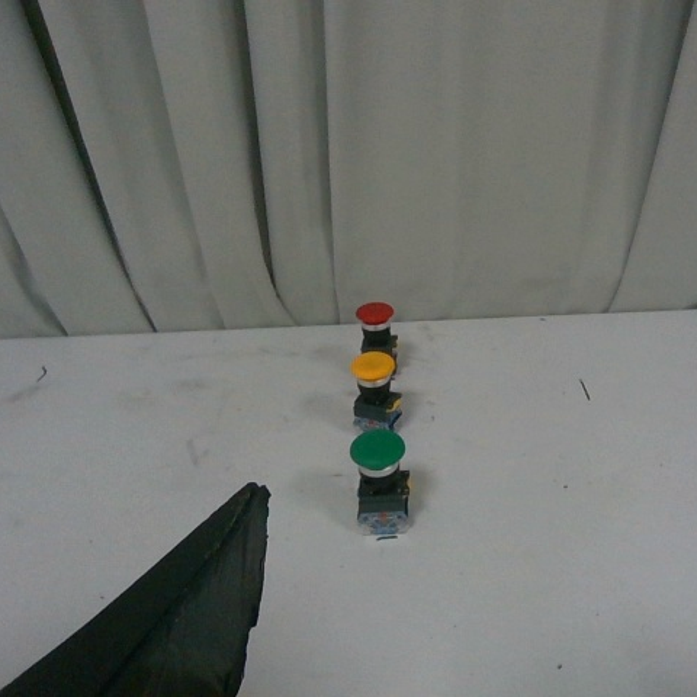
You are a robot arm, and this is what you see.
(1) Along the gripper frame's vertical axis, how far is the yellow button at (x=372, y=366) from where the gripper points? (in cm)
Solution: 18.4cm down.
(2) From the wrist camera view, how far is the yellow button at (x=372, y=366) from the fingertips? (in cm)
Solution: 39.5cm.
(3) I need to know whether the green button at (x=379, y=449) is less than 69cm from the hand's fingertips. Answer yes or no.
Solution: Yes.
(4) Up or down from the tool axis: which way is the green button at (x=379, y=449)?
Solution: Down.
